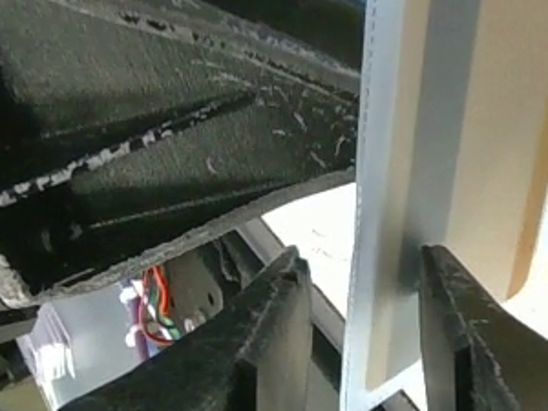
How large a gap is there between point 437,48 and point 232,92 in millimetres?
37

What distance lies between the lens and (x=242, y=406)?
0.08 meters

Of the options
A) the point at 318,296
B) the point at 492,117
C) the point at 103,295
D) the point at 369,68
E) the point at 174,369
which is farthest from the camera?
the point at 103,295

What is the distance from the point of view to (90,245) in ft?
0.51

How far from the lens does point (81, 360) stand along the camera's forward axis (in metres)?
0.70

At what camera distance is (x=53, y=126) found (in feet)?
0.48

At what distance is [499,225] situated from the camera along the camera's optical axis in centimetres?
16.2

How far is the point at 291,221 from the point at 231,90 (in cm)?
16.0

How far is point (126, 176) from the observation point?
152mm

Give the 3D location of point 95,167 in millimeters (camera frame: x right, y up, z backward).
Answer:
(-30, 7, -141)

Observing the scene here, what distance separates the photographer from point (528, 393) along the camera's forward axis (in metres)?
0.08

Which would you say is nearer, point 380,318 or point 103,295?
point 380,318

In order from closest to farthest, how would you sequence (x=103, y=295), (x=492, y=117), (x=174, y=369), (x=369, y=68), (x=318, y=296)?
(x=174, y=369)
(x=369, y=68)
(x=492, y=117)
(x=318, y=296)
(x=103, y=295)

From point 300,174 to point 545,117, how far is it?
0.05m

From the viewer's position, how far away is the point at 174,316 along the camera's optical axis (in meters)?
0.43

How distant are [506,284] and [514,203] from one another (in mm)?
23

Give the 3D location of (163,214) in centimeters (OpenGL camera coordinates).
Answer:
(-2.1, -0.2, -15.6)

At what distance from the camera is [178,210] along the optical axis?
0.15 meters

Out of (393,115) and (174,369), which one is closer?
(174,369)

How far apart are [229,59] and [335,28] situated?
0.111 ft

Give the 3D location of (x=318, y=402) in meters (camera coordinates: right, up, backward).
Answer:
(0.019, -0.077, -0.316)

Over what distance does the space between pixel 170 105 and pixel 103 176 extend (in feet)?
0.07
